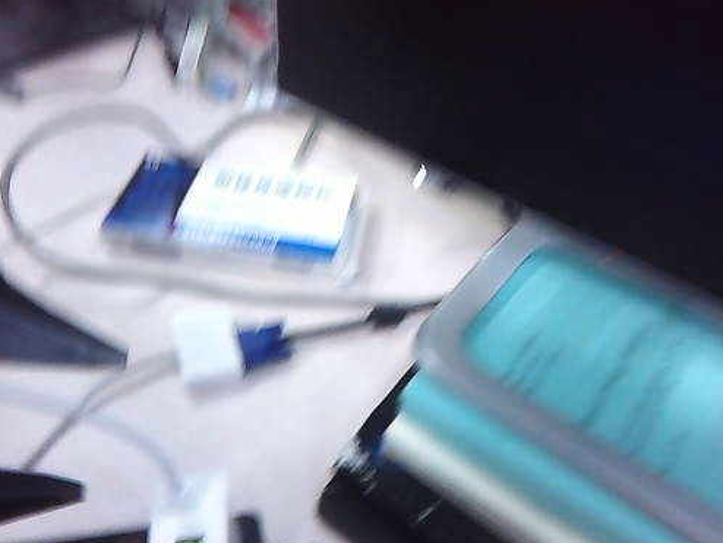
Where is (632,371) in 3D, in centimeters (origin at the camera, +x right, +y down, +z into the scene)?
(14.3, 5.3, 35.1)

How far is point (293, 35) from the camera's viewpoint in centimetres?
33.1

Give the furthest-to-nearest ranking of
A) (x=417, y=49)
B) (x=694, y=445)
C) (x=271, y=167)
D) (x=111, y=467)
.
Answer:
1. (x=271, y=167)
2. (x=111, y=467)
3. (x=694, y=445)
4. (x=417, y=49)

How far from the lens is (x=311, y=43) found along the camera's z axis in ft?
1.072

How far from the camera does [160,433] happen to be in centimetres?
42.5

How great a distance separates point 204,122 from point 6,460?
0.370 m

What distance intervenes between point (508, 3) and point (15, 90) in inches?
23.10

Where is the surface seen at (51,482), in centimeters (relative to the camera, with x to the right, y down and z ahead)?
(-11.1, 7.5, 23.6)

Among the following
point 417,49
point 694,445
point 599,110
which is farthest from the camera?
point 694,445

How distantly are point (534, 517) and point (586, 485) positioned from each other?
32 mm

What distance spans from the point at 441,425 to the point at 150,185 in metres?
0.343

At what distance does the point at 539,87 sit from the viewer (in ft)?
0.872

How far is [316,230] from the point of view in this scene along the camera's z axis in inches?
20.78

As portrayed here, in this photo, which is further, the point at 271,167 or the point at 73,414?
the point at 271,167

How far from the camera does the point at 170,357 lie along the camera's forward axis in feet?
1.526

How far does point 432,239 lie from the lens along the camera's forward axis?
0.561 meters

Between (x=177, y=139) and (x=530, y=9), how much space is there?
17.89 inches

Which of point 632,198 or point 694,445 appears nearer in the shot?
point 632,198

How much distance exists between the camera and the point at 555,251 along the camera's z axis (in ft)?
1.332

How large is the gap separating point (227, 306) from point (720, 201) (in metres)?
0.348

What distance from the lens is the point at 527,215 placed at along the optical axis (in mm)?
306

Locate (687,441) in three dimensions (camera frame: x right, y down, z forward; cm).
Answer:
(15.9, 8.3, 32.4)

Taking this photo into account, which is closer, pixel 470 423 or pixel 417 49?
pixel 417 49
